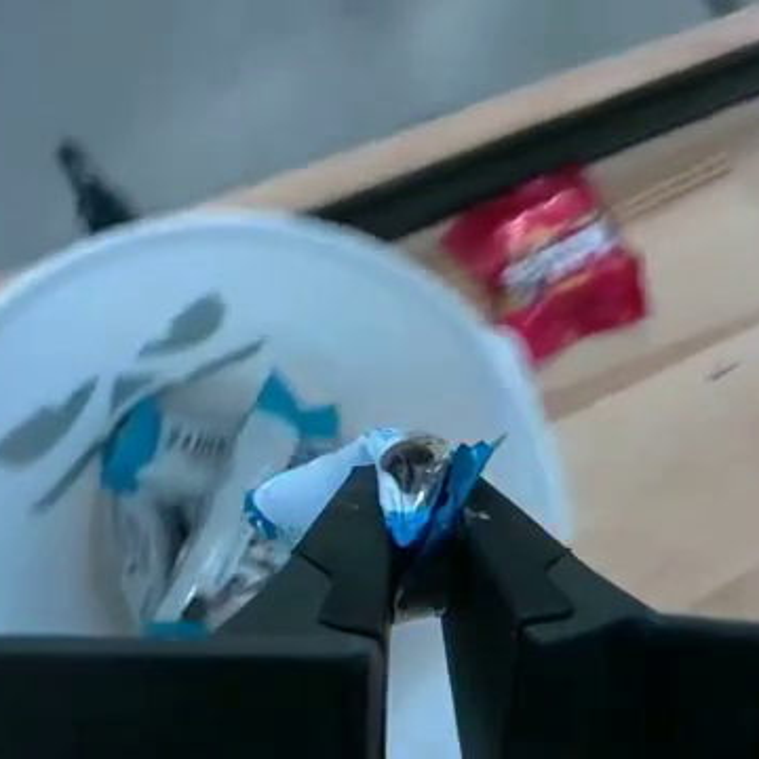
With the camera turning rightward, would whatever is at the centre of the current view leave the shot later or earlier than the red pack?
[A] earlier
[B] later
A

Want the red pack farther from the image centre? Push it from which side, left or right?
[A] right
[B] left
B

